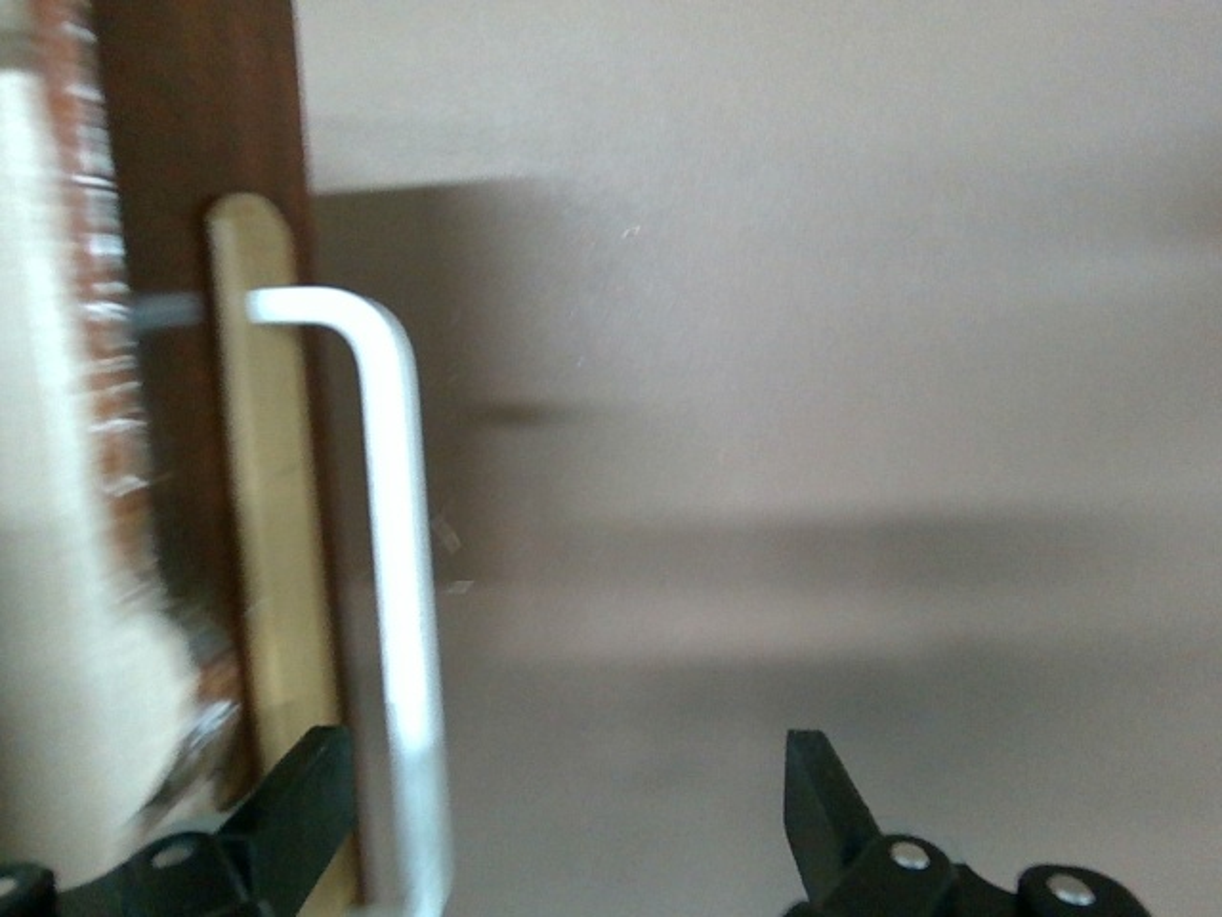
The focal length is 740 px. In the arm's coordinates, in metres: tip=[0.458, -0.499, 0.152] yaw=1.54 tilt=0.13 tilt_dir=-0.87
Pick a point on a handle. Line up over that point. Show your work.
Handle: pixel (379, 344)
Where the gripper would land: (628, 548)
Error right in the picture ~ -0.045 m
Error up in the picture ~ 0.089 m
Picture right, in the arm's axes = (cos(yaw), sin(yaw)) = (cos(1.54), sin(1.54)) = (0.031, 1.000)
Picture up, in the arm's axes = (-sin(yaw), cos(yaw)) = (-1.000, 0.031)
Move = error right * picture right + error up * picture up = -0.045 * (0.031, 1.000) + 0.089 * (-1.000, 0.031) = (-0.090, -0.042) m
New position = tip + move = (0.458, -0.499) + (-0.090, -0.042) = (0.368, -0.541) m
Distance to move = sqrt((-0.090)**2 + (-0.042)**2) = 0.099 m
Already lined up (within 0.02 m)? 0.099 >= 0.02, so no
